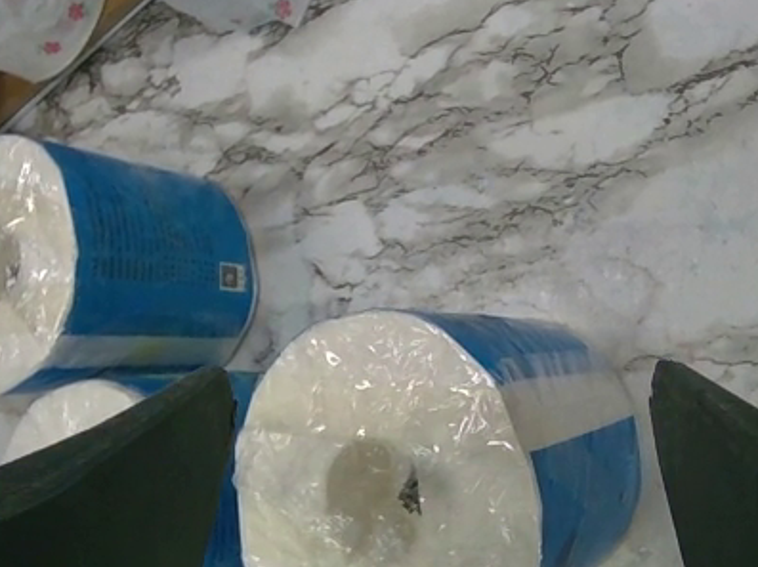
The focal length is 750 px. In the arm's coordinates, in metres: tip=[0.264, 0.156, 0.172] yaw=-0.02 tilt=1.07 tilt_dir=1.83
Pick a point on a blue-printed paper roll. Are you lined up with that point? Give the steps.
Blue-printed paper roll: pixel (71, 409)
Spot straight below the gripper: (641, 383)
Gap right in the picture ≈ -0.189 m
Gap up in the picture ≈ -0.009 m
Picture right, in the arm's axes = (cos(yaw), sin(yaw)) = (cos(-0.02), sin(-0.02)) = (1.000, -0.020)
Picture up, in the arm's axes = (-sin(yaw), cos(yaw)) = (0.020, 1.000)
Move = gap right × picture right + gap up × picture up = -0.189 × (1.000, -0.020) + (-0.009) × (0.020, 1.000) = (-0.189, -0.005) m
Target = tip + move = (0.264, 0.156) + (-0.189, -0.005) = (0.075, 0.151) m
Length of the move = √((-0.189)² + (-0.005)²) = 0.189 m
Lined up (within 0.02 m)? 0.189 ≥ 0.02, so no
